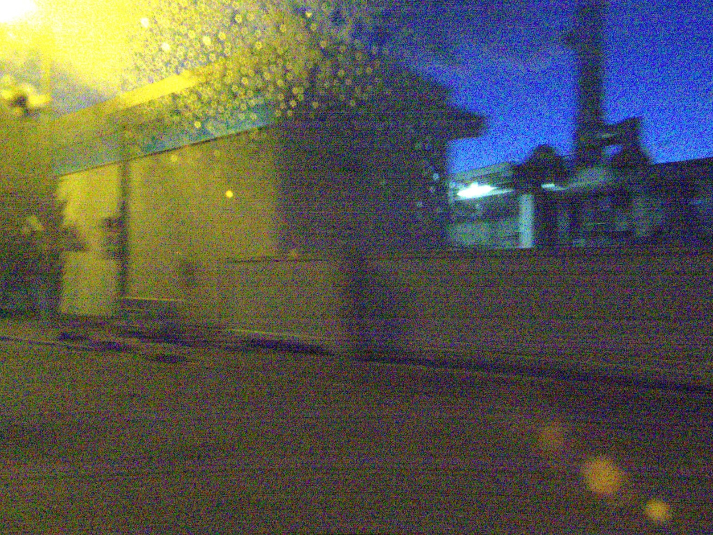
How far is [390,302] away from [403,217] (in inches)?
253

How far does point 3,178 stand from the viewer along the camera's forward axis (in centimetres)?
1599

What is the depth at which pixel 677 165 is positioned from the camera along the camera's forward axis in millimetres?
19849

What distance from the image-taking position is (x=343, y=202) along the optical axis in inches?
504

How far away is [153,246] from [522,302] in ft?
42.1

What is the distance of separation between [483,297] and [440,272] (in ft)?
2.91

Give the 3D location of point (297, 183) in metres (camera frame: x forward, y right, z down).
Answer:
(11.87, -1.59, -2.20)

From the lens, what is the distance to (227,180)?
13595 millimetres

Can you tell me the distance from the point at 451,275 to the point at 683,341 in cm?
348

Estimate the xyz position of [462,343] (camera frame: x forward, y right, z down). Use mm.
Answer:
(7819, 1899, 1297)

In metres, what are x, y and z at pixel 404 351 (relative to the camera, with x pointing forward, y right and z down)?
(8.35, 0.92, 1.55)

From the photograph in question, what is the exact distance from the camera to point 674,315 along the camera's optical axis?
248 inches

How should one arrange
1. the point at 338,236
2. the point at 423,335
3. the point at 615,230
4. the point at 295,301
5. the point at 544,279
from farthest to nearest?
the point at 615,230 > the point at 338,236 > the point at 295,301 > the point at 423,335 > the point at 544,279

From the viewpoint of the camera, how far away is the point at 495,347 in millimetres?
7517

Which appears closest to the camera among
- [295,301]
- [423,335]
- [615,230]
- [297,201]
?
[423,335]

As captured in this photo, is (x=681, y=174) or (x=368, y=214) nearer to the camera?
(x=368, y=214)

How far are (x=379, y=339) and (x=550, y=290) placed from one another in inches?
126

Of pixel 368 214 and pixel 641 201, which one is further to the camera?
pixel 641 201

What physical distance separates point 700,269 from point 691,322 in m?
0.71

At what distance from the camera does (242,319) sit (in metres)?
10.6

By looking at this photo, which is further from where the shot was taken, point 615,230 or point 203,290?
point 615,230

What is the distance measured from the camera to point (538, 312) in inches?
284

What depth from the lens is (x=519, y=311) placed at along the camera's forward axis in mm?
7383
